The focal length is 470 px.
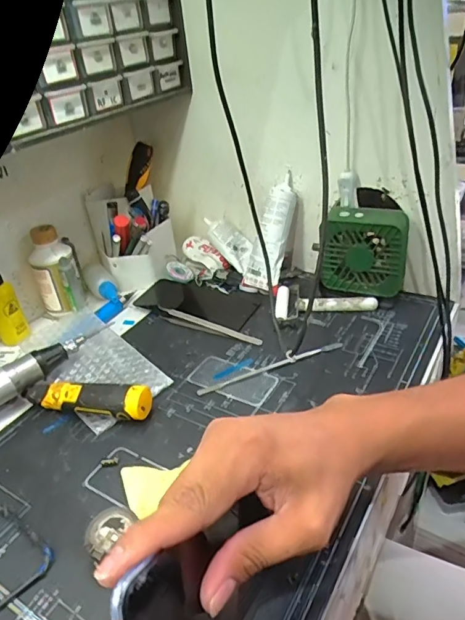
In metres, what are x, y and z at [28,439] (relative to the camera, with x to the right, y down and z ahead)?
(-0.196, 0.124, 0.448)

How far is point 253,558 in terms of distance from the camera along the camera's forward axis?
0.24m

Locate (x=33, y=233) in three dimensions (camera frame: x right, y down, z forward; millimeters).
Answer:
(-248, -96, 583)

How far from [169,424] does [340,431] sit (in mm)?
208

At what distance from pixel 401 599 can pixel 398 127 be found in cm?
49.7

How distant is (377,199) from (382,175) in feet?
0.10

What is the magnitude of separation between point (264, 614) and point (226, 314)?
557 mm

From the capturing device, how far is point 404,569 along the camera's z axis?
523mm

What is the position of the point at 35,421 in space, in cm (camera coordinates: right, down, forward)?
(-19.7, 11.1, 46.6)

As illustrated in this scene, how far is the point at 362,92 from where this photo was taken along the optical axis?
47.7cm

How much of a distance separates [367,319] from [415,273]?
0.09 metres

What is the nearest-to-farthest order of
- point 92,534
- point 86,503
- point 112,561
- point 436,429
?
point 112,561, point 436,429, point 92,534, point 86,503

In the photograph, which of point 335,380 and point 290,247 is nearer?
point 335,380

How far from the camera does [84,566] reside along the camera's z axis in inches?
13.23

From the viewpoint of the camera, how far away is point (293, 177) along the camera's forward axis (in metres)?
0.59

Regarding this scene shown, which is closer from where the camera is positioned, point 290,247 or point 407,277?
point 407,277

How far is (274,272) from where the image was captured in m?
0.61

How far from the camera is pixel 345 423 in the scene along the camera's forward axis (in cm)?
29.1

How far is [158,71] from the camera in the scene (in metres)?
0.57

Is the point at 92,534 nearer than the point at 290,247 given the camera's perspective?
Yes

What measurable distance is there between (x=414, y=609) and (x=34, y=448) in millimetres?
418

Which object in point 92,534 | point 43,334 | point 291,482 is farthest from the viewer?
point 43,334

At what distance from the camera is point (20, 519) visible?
372 mm
